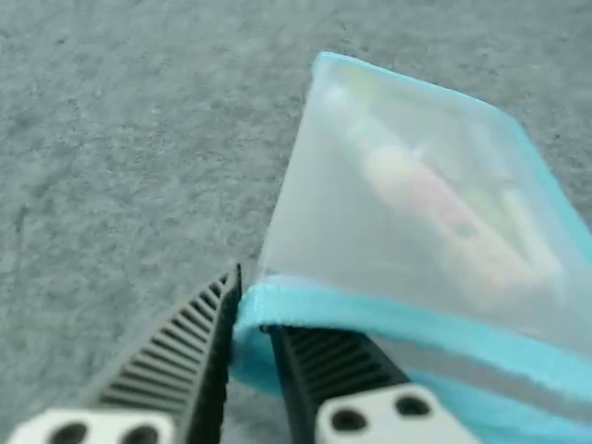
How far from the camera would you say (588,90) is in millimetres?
295

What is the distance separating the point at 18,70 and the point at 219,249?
0.187 metres

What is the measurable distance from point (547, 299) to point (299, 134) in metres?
0.152

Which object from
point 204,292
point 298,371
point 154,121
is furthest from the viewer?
point 154,121

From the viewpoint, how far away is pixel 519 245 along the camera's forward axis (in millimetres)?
202

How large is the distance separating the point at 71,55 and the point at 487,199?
0.272m

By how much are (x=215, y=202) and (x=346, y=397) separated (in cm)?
16.1

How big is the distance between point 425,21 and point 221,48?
0.519ft

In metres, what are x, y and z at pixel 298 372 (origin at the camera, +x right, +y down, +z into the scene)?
(0.001, 0.031, 0.090)

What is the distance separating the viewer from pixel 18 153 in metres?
0.240

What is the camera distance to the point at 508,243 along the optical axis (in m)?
0.202

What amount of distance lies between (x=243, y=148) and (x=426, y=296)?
13.2cm

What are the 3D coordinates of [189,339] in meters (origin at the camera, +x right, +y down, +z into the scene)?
(-0.024, 0.026, 0.096)

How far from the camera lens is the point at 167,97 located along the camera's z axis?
0.261m

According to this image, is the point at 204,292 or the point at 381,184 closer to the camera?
the point at 204,292

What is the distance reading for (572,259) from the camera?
201 mm

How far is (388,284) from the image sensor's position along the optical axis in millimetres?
191

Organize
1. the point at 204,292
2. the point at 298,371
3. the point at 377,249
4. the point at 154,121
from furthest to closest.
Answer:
the point at 154,121 → the point at 377,249 → the point at 204,292 → the point at 298,371

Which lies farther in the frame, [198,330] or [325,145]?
[325,145]

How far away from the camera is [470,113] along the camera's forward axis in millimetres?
254

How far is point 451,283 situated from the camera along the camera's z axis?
0.191m

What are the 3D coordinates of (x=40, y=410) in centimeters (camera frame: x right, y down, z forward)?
(-10.9, 7.9, 17.7)

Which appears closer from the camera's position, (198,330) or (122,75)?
(198,330)
